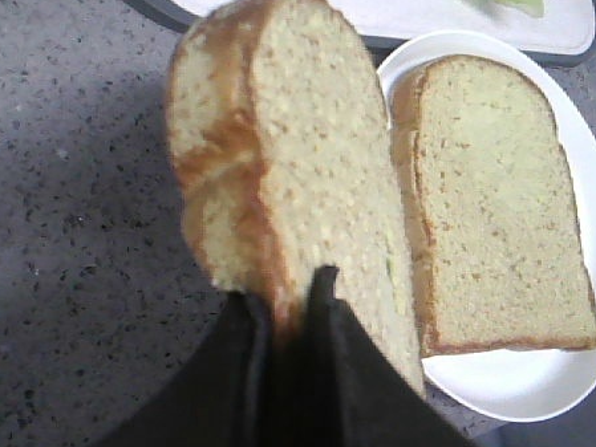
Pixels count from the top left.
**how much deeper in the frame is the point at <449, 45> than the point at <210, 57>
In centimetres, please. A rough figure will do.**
19 centimeters

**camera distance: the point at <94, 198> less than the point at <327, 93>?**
no

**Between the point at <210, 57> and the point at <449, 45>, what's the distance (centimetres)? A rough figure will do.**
22 centimeters

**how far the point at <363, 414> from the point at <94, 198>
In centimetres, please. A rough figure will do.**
17 centimeters

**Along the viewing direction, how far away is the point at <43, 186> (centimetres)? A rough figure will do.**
22 centimeters

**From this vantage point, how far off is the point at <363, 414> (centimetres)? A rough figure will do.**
8 centimeters

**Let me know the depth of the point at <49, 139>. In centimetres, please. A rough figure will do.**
22 centimeters

